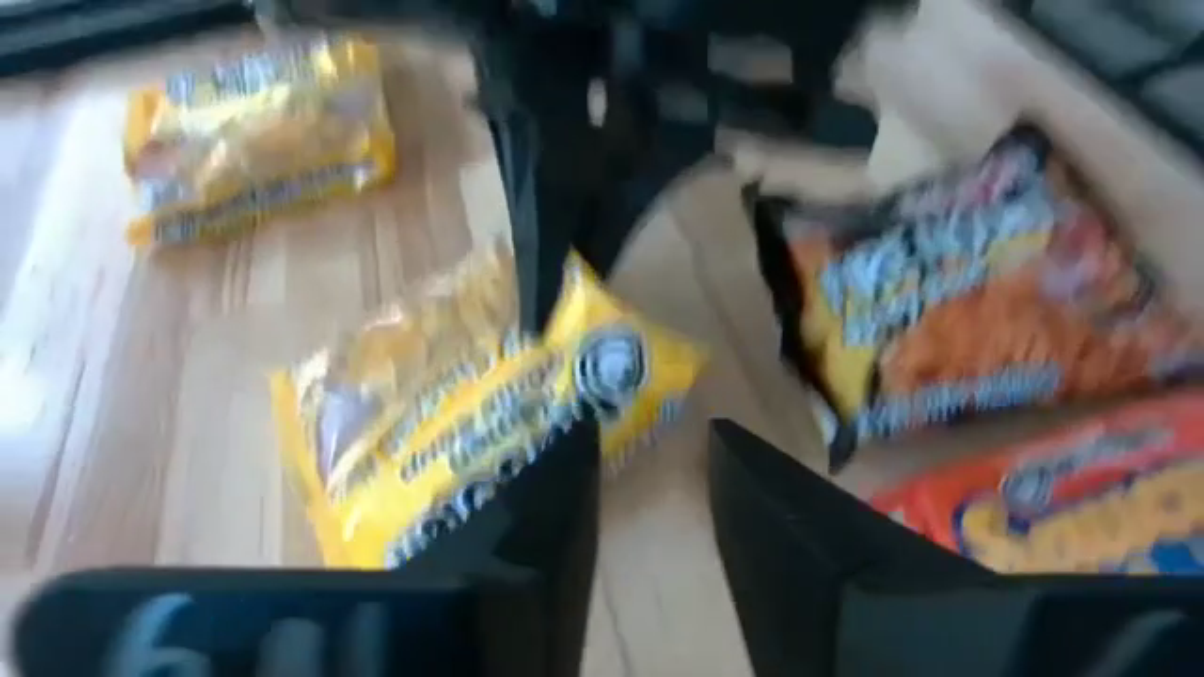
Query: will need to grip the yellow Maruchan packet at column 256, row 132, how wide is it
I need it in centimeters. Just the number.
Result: 12.5
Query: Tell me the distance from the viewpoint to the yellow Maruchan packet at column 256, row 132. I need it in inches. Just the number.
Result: 11.6
